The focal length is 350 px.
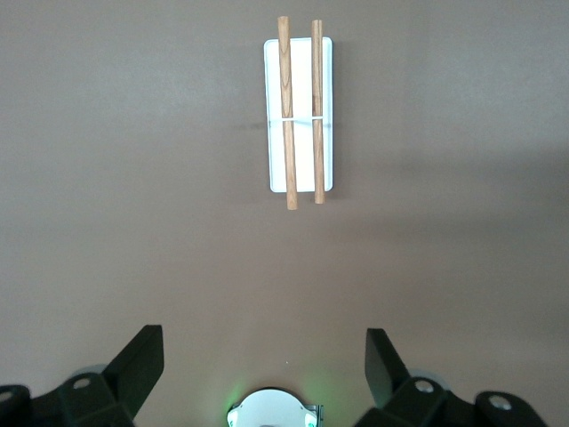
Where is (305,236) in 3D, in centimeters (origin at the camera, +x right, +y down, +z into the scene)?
(3.2, 3.4, 62.0)

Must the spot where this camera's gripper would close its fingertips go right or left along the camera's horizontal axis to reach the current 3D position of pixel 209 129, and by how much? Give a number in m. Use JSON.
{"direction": "left", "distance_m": 0.120}

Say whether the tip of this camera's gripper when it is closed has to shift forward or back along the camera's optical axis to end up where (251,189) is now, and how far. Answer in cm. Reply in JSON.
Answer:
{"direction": "forward", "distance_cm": 43.8}

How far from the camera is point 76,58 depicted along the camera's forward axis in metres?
0.56

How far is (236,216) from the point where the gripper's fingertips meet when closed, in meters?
0.46

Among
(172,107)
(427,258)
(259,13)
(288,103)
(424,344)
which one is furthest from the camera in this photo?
(424,344)

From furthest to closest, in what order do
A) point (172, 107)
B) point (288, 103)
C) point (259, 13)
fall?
point (172, 107)
point (259, 13)
point (288, 103)

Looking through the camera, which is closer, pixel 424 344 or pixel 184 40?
pixel 184 40

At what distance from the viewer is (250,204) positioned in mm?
609

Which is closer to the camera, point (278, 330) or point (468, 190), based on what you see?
point (468, 190)

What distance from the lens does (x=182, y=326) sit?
0.68m

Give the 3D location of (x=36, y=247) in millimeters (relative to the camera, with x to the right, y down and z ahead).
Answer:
(-474, 57, 644)

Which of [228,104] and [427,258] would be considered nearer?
[228,104]

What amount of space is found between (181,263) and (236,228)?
12.8cm

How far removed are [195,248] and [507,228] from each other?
55.9cm

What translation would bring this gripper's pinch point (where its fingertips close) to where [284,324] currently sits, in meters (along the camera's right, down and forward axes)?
(0.006, 0.145, 0.504)

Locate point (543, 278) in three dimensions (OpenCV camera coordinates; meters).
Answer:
(0.469, 0.113, 0.624)

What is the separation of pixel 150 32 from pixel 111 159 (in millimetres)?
219

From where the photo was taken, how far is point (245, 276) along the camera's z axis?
0.65 meters

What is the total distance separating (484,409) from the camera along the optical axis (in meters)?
0.10

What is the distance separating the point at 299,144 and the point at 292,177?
4.73 inches

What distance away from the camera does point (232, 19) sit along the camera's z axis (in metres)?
0.53

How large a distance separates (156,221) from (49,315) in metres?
0.31

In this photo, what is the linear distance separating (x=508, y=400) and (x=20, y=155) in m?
0.75

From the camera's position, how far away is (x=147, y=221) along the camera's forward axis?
624 mm

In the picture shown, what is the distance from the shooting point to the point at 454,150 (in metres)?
0.57

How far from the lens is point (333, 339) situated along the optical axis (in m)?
0.67
